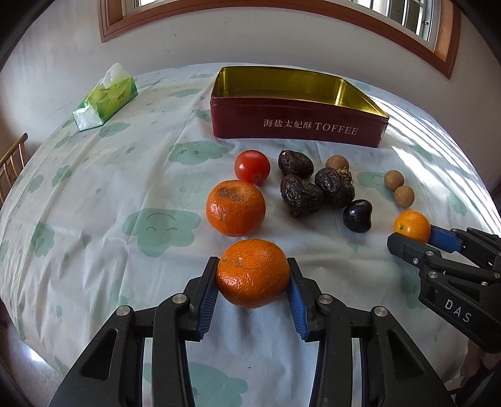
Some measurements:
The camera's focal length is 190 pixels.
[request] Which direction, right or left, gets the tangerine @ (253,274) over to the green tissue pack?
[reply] left
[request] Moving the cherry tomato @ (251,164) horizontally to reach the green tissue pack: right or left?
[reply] left
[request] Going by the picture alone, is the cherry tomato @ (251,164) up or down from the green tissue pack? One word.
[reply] down
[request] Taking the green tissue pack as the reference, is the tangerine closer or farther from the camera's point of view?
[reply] closer
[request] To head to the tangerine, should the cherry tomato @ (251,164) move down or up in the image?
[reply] down
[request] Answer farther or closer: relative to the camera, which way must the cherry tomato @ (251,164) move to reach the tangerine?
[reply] closer
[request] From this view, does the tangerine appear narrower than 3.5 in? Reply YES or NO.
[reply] YES
